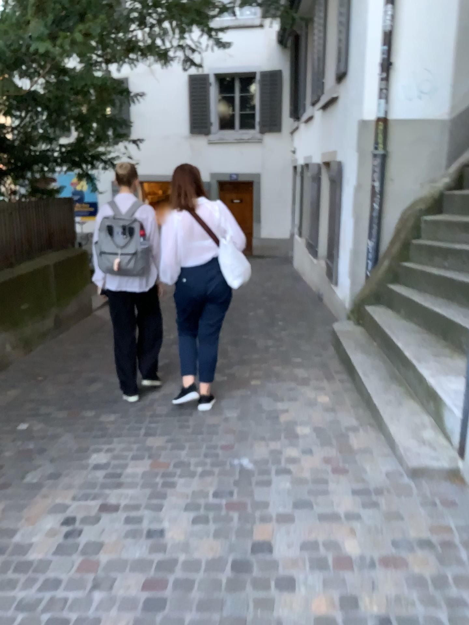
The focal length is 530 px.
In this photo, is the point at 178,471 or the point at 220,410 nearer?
the point at 178,471

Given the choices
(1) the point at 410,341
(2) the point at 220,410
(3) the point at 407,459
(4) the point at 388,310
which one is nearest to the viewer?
(3) the point at 407,459

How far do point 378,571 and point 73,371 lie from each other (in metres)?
3.36

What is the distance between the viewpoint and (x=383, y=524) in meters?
2.31

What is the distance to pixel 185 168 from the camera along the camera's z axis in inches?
136

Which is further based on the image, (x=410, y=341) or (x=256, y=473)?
(x=410, y=341)

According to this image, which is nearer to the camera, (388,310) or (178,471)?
(178,471)

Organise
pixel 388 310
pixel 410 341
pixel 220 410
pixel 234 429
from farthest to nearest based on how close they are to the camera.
pixel 388 310 > pixel 410 341 > pixel 220 410 > pixel 234 429

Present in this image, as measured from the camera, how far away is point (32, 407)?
389 cm

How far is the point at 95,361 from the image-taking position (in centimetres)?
497

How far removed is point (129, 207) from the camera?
3.63 meters

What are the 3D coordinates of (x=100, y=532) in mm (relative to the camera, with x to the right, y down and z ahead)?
(-596, 1013, 2355)

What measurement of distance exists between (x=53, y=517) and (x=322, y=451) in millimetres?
1464

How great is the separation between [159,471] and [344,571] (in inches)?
47.1

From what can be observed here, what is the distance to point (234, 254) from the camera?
3428 millimetres

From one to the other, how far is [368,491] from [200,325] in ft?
5.21

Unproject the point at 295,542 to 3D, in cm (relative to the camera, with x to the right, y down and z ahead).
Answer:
(26, 100, 222)

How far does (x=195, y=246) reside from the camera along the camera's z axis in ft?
11.3

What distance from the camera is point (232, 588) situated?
6.49ft

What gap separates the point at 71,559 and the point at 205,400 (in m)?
1.67

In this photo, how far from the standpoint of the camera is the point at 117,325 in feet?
12.7

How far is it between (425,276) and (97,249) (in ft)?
9.30

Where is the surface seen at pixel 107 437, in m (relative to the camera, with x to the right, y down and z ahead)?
(-0.80, 0.83, 3.34)
